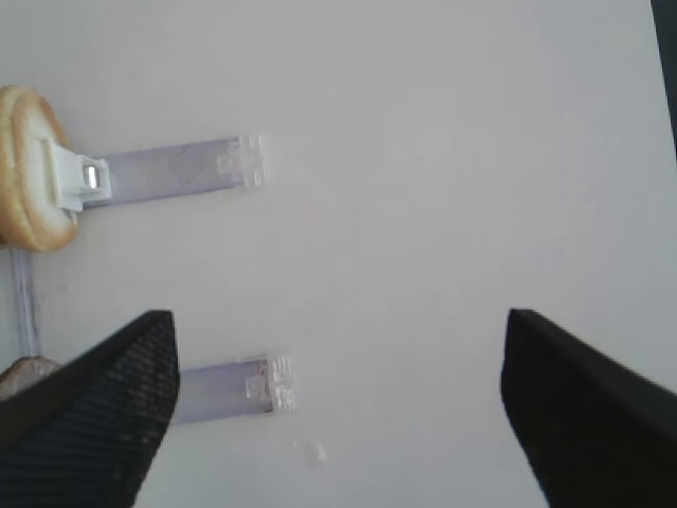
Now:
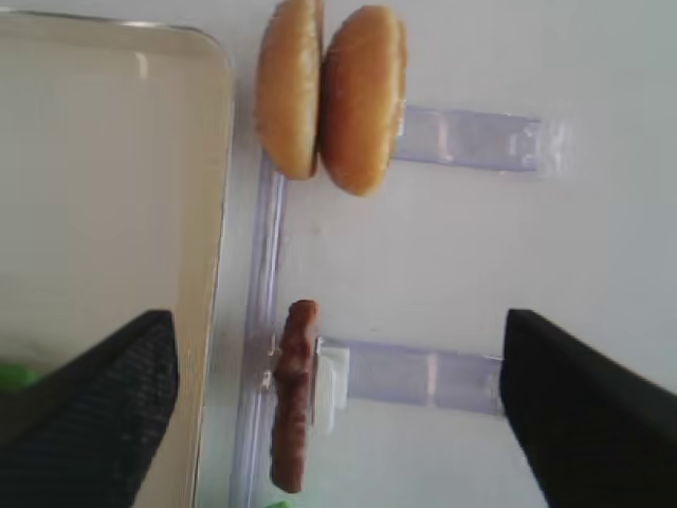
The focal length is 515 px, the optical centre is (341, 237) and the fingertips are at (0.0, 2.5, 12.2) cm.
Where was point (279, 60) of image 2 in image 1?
out of view
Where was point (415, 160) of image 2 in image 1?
[134, 201]
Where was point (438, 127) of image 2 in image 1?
[149, 166]
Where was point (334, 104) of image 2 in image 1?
out of view
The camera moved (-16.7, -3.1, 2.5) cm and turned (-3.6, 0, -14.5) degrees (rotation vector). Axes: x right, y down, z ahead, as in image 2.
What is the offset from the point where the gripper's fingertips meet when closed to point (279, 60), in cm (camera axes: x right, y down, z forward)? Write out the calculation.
Match in image 1: out of view, so can't triangulate
Depth by eye ≈ 22.0 cm
Right of the camera = (x − centre x) × depth / focal length = (279 − 341) × 22.0 / 515 = -2.6 cm
Down from the camera = (y − centre y) × depth / focal length = (60 − 237) × 22.0 / 515 = -7.6 cm
Offset = (right, down, depth) − fingertips = (-2.6, -7.6, 22.0) − (0.0, 2.5, 12.2) = (-2.6, -10.1, 9.8) cm
Would the fingertips close on that exact spot? no
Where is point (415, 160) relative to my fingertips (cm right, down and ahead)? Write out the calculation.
Match in image 1: (134, 201)
Lens distortion: small
With the camera's turn undone = (134, 201) rotated by (3.6, 0, 14.5) degrees = (152, 117)
Shift in x = 152 − 415 = -263 px
Pixels from centre = 152 − 341 = -189 px
Depth = (focal length × move right − pixels from centre × move ahead) / shift = (515 × (-16.7) − (-189) × 2.5) / (-263) = (-8600.5 − (-472.5)) / (-263) = -8128 / (-263) = 30.9 cm
Right of the camera = (x − centre x) × depth / focal length = (415 − 341) × 30.9 / 515 = 4.4 cm
Down from the camera = (y − centre y) × depth / focal length = (160 − 237) × 30.9 / 515 = -4.6 cm
Offset = (right, down, depth) − fingertips = (4.4, -4.6, 30.9) − (0.0, 2.5, 12.2) = (4.4, -7.1, 18.7) cm
Would the fingertips close on that exact spot? no
